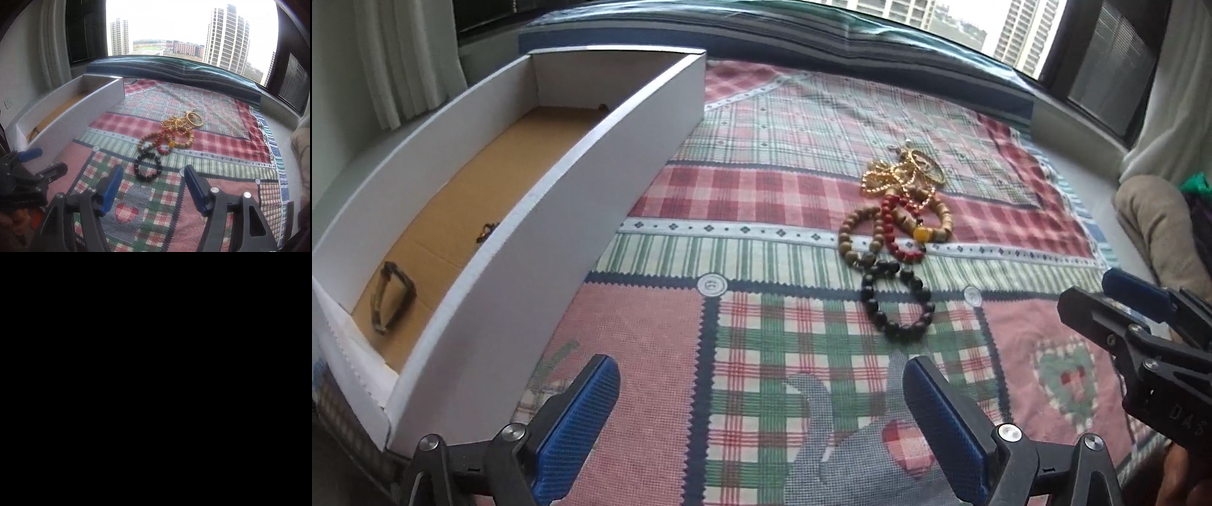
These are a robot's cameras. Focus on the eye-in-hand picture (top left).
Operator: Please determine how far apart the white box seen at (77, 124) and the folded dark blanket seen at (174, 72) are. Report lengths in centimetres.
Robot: 52.2 cm
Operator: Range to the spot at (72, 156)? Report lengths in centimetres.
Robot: 28.1 cm
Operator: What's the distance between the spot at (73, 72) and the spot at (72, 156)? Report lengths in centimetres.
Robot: 85.8 cm
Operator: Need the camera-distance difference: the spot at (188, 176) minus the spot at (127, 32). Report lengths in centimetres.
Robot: -49.2 cm
